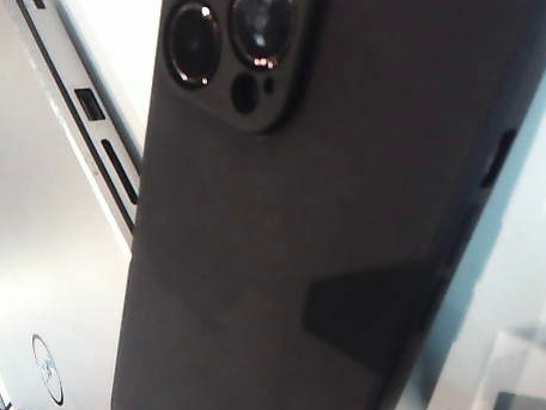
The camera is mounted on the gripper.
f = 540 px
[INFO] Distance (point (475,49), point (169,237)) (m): 0.09
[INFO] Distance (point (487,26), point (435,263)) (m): 0.04
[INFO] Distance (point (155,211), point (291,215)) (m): 0.05
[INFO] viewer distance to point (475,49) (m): 0.08
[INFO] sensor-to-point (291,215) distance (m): 0.11
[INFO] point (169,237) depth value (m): 0.14
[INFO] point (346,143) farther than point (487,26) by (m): 0.02
